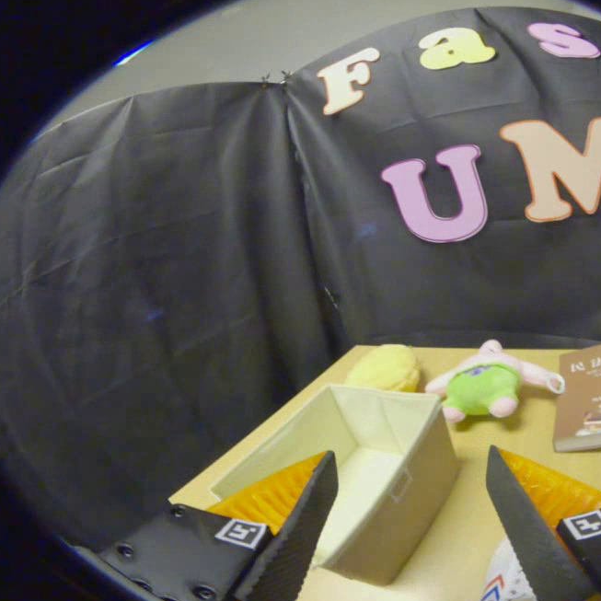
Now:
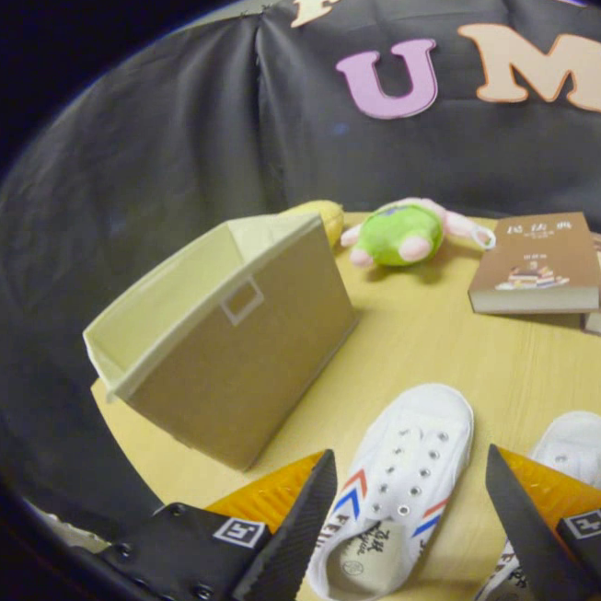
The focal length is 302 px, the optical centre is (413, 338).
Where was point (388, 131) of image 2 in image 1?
[441, 255]
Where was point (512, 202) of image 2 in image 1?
[563, 323]
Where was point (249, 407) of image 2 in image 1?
[396, 553]
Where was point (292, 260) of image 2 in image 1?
[427, 441]
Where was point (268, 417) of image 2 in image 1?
[405, 556]
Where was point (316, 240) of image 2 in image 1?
[439, 418]
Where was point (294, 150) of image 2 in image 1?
[349, 274]
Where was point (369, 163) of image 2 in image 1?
[426, 291]
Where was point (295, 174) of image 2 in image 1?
[354, 302]
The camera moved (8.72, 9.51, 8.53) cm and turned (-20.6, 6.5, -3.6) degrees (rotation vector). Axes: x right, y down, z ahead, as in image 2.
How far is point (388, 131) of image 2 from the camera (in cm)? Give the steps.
Match in image 1: (441, 255)
Lens distortion: too large to triangulate
Depth: about 63.7 cm
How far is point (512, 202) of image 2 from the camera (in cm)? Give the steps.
Match in image 1: (563, 323)
Lens distortion: too large to triangulate
Depth: about 67.8 cm
